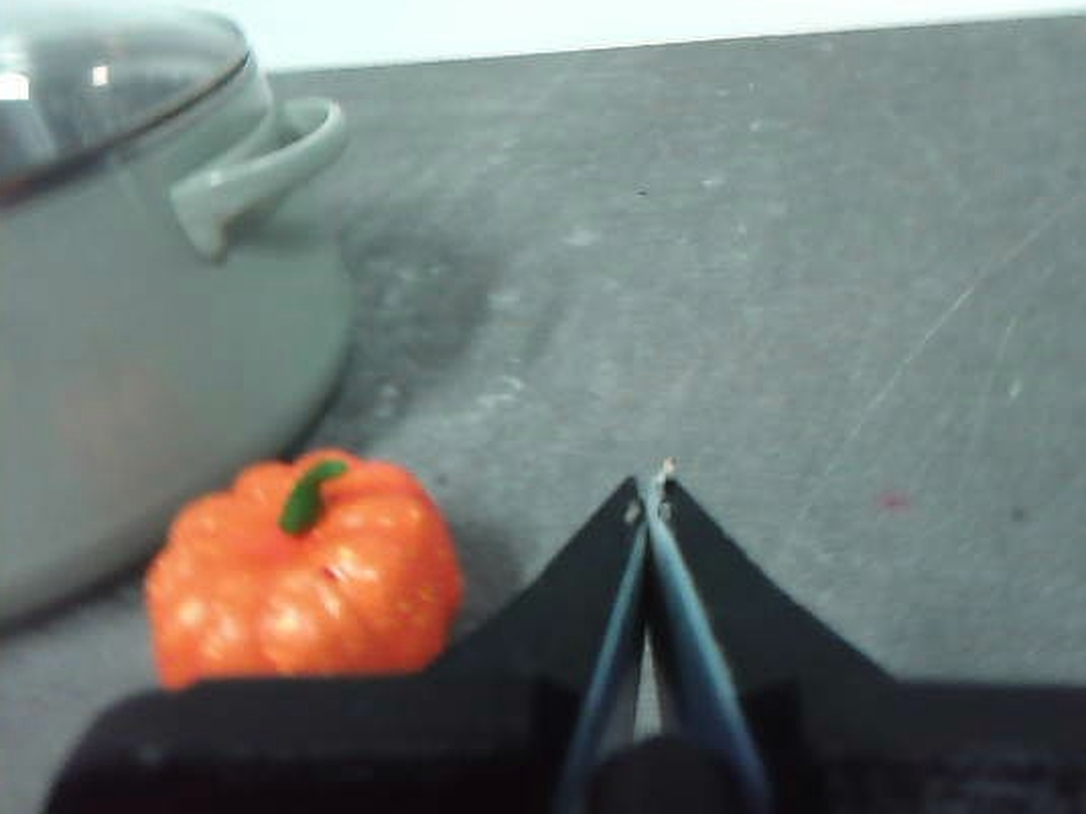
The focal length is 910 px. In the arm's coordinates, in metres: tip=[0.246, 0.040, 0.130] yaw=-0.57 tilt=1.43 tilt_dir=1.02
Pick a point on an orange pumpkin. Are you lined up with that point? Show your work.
Orange pumpkin: pixel (315, 569)
Where the gripper would land if lowered vertically: below the image
Offset right in the image ≈ -0.095 m
Offset up in the image ≈ 0.069 m
Image right, in the arm's axes = (cos(yaw), sin(yaw)) = (cos(-0.57), sin(-0.57)) = (0.842, -0.540)
Image up, in the arm's axes = (-sin(yaw), cos(yaw)) = (0.540, 0.842)
Move = offset right · image right + offset up · image up = -0.095 · (0.842, -0.540) + 0.069 · (0.540, 0.842) = (-0.043, 0.109) m
Target = tip + move = (0.246, 0.040) + (-0.043, 0.109) = (0.203, 0.149) m
Length of the move = √((-0.043)² + 0.109²) = 0.117 m
Lined up (within 0.02 m)? 0.117 ≥ 0.02, so no
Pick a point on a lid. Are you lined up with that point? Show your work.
Lid: pixel (80, 82)
Where the gripper would land if lowered vertically: below the image
Offset right in the image ≈ -0.246 m
Offset up in the image ≈ 0.290 m
Image right, in the arm's axes = (cos(yaw), sin(yaw)) = (cos(-0.57), sin(-0.57)) = (0.842, -0.540)
Image up, in the arm's axes = (-sin(yaw), cos(yaw)) = (0.540, 0.842)
Move = offset right · image right + offset up · image up = -0.246 · (0.842, -0.540) + 0.290 · (0.540, 0.842) = (-0.051, 0.377) m
Target = tip + move = (0.246, 0.040) + (-0.051, 0.377) = (0.195, 0.417) m
Length of the move = √((-0.051)² + 0.377²) = 0.380 m
Lined up (within 0.02 m)? 0.380 ≥ 0.02, so no
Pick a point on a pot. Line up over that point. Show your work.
Pot: pixel (171, 291)
Where the gripper would land if lowered vertically: below the image
Offset right in the image ≈ -0.150 m
Offset up in the image ≈ 0.146 m
Image right, in the arm's axes = (cos(yaw), sin(yaw)) = (cos(-0.57), sin(-0.57)) = (0.842, -0.540)
Image up, in the arm's axes = (-sin(yaw), cos(yaw)) = (0.540, 0.842)
Move = offset right · image right + offset up · image up = -0.150 · (0.842, -0.540) + 0.146 · (0.540, 0.842) = (-0.047, 0.204) m
Target = tip + move = (0.246, 0.040) + (-0.047, 0.204) = (0.199, 0.244) m
Length of the move = √((-0.047)² + 0.204²) = 0.209 m
Lined up already (within 0.02 m)? 0.209 ≥ 0.02, so no
